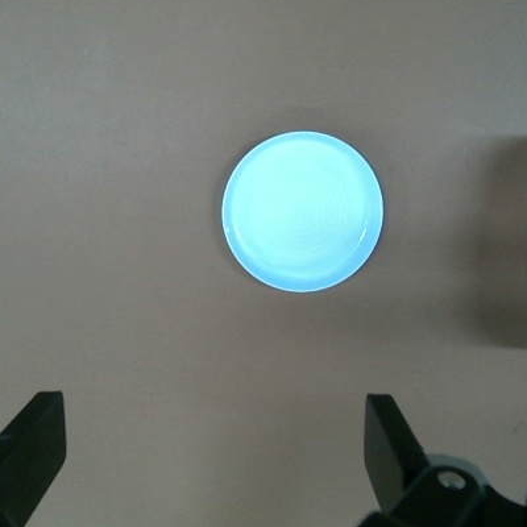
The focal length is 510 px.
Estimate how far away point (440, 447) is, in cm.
64.3
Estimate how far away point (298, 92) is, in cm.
59.4
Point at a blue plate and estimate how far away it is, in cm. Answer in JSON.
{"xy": [302, 204], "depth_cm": 60.5}
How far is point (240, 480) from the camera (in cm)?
64.7
